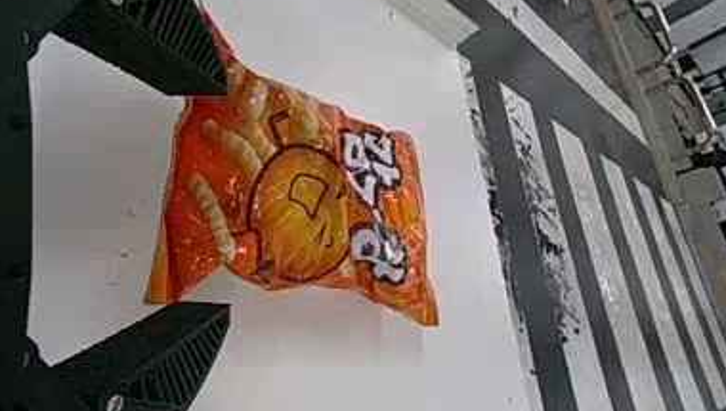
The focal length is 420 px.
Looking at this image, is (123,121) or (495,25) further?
(495,25)

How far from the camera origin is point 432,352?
14.14 inches

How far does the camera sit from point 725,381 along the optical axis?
391.9 cm

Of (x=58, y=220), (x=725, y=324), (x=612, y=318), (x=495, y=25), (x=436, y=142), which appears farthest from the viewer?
(x=725, y=324)

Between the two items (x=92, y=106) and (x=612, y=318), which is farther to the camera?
(x=612, y=318)

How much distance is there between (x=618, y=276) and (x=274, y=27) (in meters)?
3.265

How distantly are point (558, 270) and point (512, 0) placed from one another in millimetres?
2485

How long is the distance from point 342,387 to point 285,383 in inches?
1.72

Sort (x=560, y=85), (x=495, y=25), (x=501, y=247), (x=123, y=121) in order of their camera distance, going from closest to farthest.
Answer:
(x=123, y=121) < (x=501, y=247) < (x=495, y=25) < (x=560, y=85)

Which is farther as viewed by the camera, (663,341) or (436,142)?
(663,341)

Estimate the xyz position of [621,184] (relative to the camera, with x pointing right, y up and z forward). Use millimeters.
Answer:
(2487, 202, 3865)

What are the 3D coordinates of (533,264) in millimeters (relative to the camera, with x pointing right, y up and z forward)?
(897, -310, 2143)

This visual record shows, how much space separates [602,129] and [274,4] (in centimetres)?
454.8

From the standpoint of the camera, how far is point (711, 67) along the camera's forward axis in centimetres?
1141.0

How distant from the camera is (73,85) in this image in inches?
9.62

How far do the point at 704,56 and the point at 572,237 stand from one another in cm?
1325.5

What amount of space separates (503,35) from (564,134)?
3.021 feet

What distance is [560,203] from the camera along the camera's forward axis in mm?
2675

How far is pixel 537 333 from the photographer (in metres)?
1.930

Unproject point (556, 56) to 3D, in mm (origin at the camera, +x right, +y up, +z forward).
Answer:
(1868, 1438, 3879)

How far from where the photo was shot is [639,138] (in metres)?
5.231

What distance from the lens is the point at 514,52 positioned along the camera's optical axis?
3.095m

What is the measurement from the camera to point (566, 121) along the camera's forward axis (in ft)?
11.054
